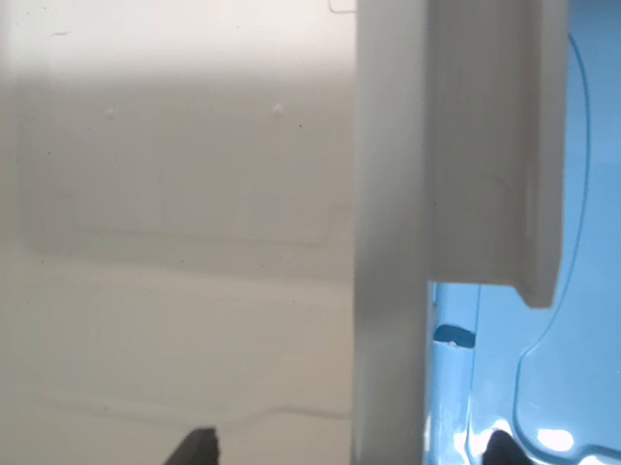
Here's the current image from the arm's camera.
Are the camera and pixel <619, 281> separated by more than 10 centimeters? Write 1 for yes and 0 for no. 1
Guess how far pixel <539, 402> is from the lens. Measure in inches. 9.6 inches
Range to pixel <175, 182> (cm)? 30.9 centimeters
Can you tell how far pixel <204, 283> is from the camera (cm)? 30.9 centimeters
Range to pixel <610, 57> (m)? 0.208 meters
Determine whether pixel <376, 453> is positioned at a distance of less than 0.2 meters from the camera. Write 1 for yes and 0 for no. 1
